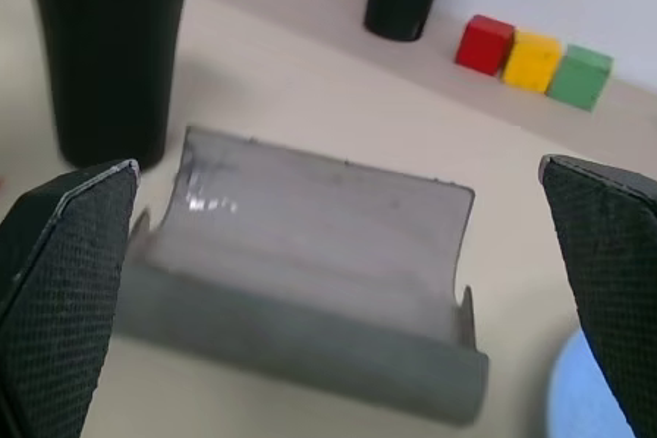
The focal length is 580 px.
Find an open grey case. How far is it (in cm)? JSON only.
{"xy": [307, 265], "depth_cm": 27.1}
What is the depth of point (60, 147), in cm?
30.5
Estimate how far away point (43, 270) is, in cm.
6.5
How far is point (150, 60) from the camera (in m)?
0.27
